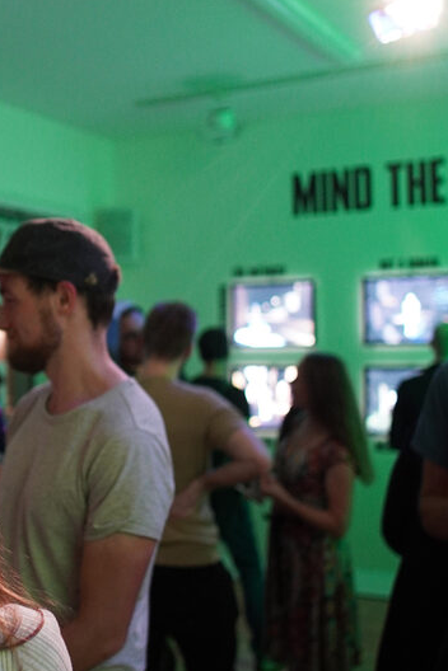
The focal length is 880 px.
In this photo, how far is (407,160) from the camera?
5.77 m

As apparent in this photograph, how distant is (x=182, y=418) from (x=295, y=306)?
140 inches

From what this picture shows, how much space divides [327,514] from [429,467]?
105 centimetres

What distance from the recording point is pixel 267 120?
6.20 metres

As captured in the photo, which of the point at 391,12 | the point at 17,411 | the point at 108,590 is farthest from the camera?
the point at 391,12

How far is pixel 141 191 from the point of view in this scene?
261 inches

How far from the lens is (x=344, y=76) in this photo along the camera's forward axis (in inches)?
207

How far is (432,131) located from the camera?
5.70m

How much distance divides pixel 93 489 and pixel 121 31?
3.48m

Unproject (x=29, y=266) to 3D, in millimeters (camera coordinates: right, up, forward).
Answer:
(-350, 125, 1572)

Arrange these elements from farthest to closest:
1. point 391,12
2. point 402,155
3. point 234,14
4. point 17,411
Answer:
point 402,155, point 234,14, point 391,12, point 17,411

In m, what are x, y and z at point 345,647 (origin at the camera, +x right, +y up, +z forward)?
(0.42, -1.07, 3.02)

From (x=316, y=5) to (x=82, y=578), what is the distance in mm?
3563

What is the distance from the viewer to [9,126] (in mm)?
5711

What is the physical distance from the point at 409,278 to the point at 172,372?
3349mm

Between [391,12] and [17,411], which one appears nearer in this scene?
[17,411]

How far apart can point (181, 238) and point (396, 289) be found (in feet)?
5.45

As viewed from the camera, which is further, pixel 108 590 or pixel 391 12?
pixel 391 12

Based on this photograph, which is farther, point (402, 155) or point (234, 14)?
point (402, 155)

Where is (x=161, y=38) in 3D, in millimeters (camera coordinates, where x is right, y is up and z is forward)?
(-327, 1539, 4546)

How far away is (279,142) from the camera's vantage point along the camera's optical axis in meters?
6.17

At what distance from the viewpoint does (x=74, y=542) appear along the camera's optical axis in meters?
1.48

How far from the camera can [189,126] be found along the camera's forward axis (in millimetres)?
6299
